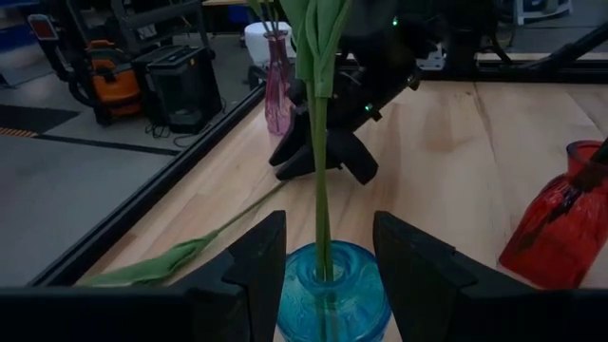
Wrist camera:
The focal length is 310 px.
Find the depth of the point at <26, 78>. Approx. 12.1 ft.
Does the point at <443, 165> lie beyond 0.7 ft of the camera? Yes.
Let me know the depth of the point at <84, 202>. Approx. 5.7 ft.
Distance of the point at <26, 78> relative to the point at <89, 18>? Approx. 5.2 ft.
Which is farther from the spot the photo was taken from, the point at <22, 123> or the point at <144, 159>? The point at <22, 123>.
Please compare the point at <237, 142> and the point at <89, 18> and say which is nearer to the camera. The point at <237, 142>.
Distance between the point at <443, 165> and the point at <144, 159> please Approx. 6.9 ft.
